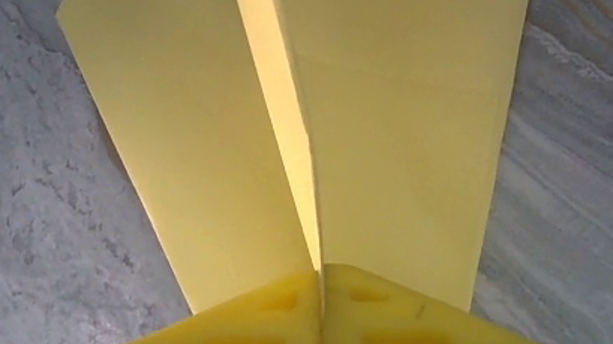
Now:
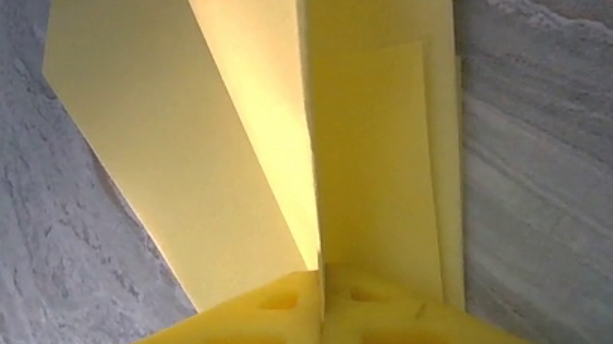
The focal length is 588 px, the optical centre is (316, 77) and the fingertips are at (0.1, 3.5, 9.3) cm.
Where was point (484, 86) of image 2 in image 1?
[536, 115]
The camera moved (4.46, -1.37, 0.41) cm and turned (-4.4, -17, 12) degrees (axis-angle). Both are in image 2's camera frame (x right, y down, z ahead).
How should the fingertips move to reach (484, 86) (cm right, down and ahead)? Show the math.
In image 1: (536, 115)
Lens distortion: small
Corrected for the turn = (536, 115) rotated by (4.4, 17, -12) degrees = (765, -3)
Disparity in x = 765 − 484 = 281 px
Pixels from centre = 765 − 316 = 449 px
Depth = (focal length × move right − pixels from centre × move ahead) / disparity = (588 × 4.46 − 449 × 0.41) / 281 = (2622.48 − 184.09) / 281 = 2438.39 / 281 = 8.7 cm
Right of the camera = (x − centre x) × depth / focal length = (484 − 316) × 8.7 / 588 = 2.5 cm
Down from the camera = (y − centre y) × depth / focal length = (86 − 77) × 8.7 / 588 = 0.1 cm
Offset = (right, down, depth) − fingertips = (2.5, 0.1, 8.7) − (0.1, 3.5, 9.3) = (2.4, -3.4, -0.6) cm
If I closed now, would that point be between the fingertips? no
